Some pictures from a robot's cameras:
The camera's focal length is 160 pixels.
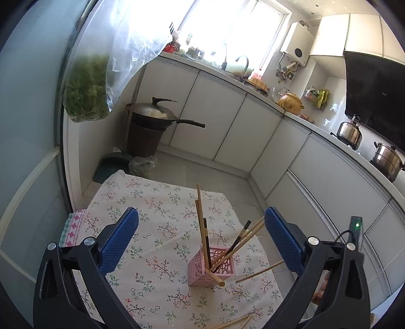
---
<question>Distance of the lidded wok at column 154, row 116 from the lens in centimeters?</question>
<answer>82.6</answer>
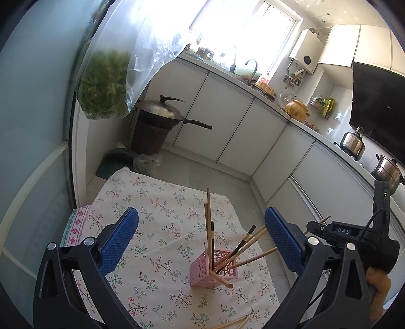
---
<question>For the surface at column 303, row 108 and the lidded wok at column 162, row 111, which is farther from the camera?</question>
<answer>surface at column 303, row 108</answer>
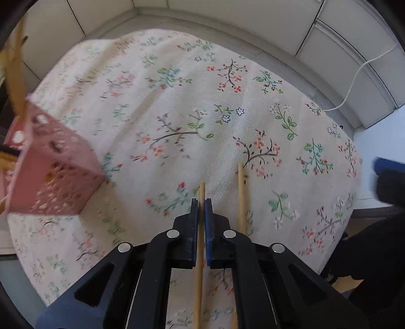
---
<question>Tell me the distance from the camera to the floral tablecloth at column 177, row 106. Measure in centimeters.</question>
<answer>15.7</answer>
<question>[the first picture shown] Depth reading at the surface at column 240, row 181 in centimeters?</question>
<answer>145.2</answer>
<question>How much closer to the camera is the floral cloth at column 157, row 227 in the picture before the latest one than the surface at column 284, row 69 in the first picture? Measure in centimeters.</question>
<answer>98.1</answer>
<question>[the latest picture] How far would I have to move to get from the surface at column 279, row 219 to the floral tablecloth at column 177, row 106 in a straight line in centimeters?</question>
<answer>15.6</answer>
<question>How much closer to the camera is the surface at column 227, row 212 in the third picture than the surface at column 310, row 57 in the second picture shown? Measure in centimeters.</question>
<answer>101.8</answer>
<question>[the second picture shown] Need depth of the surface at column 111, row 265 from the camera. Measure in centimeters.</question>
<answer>6.4</answer>
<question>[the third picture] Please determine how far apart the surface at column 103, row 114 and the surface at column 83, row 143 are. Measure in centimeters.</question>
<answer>4.6</answer>
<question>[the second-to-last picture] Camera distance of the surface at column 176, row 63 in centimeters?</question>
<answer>92.4</answer>
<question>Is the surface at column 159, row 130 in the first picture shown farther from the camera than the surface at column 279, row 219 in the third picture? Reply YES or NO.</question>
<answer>YES.</answer>
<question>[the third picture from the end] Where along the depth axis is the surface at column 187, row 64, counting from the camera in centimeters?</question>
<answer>93.5</answer>
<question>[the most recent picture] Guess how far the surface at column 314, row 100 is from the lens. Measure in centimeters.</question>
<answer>47.6</answer>
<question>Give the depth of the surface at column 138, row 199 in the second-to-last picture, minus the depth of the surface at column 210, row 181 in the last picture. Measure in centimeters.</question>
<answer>30.8</answer>
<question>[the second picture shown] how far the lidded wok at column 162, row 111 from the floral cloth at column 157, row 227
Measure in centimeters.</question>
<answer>66.8</answer>
